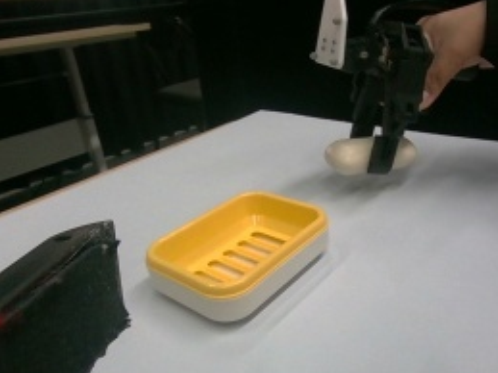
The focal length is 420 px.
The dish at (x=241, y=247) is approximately 135 mm in width.
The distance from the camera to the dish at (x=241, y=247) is 346 mm.
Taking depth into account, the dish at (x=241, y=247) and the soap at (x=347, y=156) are 145 mm apart.
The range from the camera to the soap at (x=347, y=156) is 410 mm.
